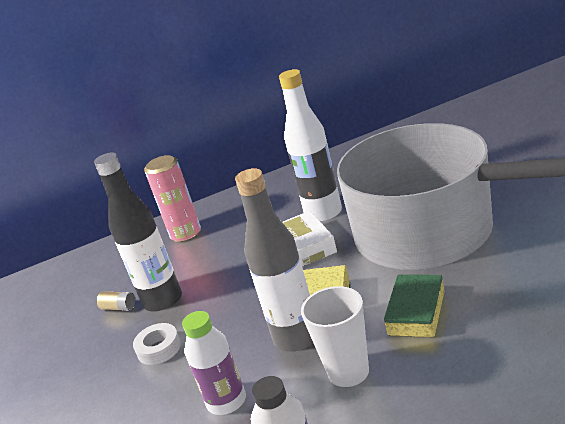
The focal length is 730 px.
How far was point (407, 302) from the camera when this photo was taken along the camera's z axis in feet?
2.87

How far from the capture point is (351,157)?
3.460 feet

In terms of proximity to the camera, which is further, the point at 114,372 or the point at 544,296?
the point at 114,372

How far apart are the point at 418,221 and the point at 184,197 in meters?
0.39

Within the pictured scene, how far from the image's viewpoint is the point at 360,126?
1.50 m

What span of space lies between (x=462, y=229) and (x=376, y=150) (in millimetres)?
200

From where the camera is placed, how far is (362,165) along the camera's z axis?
1.08 meters

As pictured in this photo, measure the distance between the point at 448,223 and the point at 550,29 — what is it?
83.4 cm

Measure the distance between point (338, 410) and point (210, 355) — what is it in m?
0.15

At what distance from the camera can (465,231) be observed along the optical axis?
94.9 centimetres

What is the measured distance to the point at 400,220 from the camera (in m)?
0.93

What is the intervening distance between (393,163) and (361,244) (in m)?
0.16

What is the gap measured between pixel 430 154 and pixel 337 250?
7.89 inches

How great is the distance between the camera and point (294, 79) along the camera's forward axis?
102.9 cm

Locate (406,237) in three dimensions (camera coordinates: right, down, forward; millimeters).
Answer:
(159, 33, 943)

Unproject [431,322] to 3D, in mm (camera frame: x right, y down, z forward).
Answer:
(170, 126, 840)

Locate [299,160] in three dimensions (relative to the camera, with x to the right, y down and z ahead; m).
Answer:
(0.025, -0.076, 1.078)

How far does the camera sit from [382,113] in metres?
1.51

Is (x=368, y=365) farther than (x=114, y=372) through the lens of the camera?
No

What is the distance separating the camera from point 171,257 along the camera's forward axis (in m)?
1.14
